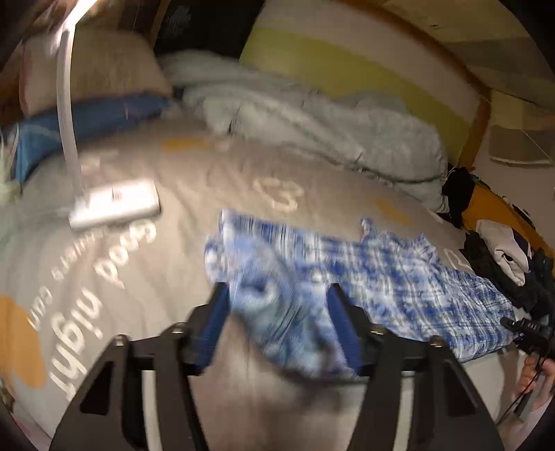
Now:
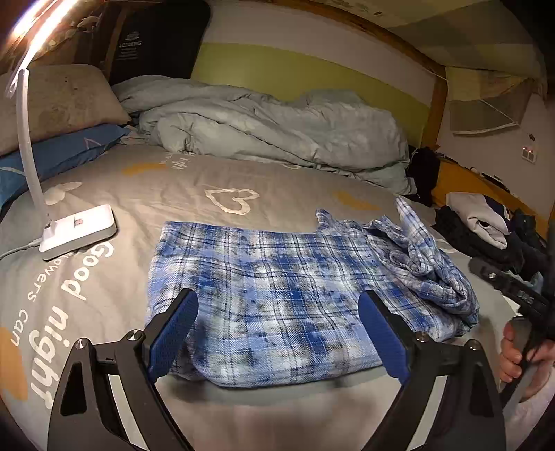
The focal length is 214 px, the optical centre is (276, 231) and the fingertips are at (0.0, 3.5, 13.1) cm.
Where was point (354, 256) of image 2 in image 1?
[398, 271]
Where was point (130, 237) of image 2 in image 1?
[175, 220]
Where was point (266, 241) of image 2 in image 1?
[321, 246]
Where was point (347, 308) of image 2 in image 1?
[389, 322]
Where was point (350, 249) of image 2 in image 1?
[395, 264]
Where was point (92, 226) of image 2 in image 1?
[132, 202]
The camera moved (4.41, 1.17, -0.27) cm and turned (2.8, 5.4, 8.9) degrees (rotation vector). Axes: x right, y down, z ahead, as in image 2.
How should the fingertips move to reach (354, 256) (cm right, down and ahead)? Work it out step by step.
In image 1: (398, 271)
Lens distortion: too large to triangulate
Depth by eye ~ 26.4 cm
Right of the camera ~ 10.1 cm
Down from the camera ~ 3.2 cm
Offset = (right, down, depth) - fingertips = (10.1, 3.2, 26.4) - (0.0, 3.5, 13.1) = (10.1, -0.3, 13.3) cm
Between the fingers? no
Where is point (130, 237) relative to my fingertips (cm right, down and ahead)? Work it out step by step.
In image 1: (175, 220)
Lens distortion: too large to triangulate
Depth by eye ~ 23.7 cm
Right of the camera ~ -19.4 cm
Down from the camera ~ 0.7 cm
Offset = (right, down, depth) - fingertips = (-19.4, 0.7, 23.7) - (0.0, 3.5, 13.1) = (-19.4, -2.8, 10.6) cm
Between the fingers? no
